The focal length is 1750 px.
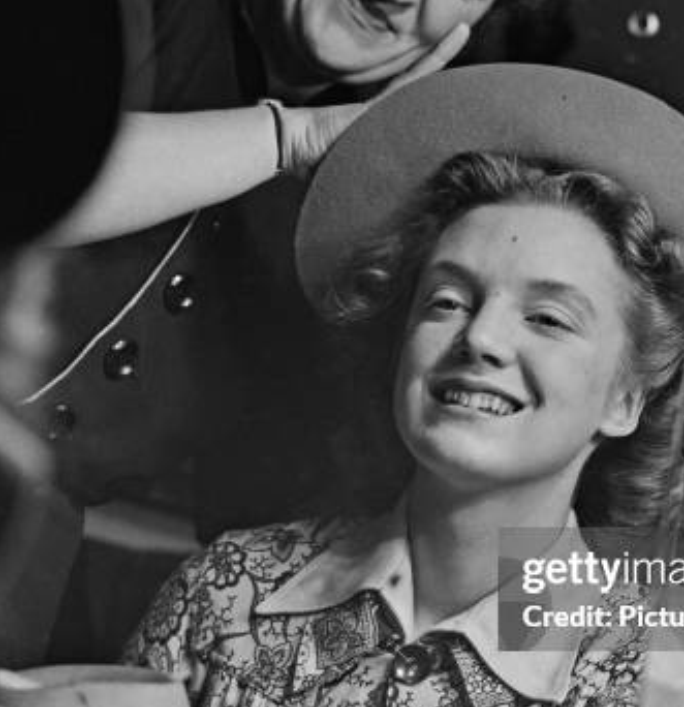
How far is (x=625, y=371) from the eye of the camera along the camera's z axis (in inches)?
49.2

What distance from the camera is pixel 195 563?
136 centimetres

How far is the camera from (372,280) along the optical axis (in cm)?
128

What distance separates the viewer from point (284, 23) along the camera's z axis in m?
1.28

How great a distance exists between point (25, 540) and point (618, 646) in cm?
47

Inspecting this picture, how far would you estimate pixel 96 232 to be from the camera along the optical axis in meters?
1.32

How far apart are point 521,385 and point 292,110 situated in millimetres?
260

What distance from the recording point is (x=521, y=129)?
1.23 metres

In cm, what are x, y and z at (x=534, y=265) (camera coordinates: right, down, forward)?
(14, -6, 124)

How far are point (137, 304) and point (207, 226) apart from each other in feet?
0.28

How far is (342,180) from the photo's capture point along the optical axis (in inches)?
50.1

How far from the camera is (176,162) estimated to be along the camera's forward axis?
130 centimetres

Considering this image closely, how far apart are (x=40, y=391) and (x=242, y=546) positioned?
196 millimetres

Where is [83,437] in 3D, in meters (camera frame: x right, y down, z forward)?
(-0.20, 0.06, 1.36)

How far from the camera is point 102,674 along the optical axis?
4.48 ft

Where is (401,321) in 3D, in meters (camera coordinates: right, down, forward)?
(0.04, -0.02, 1.28)

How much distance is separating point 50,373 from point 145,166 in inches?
7.1

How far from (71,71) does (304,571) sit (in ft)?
1.36
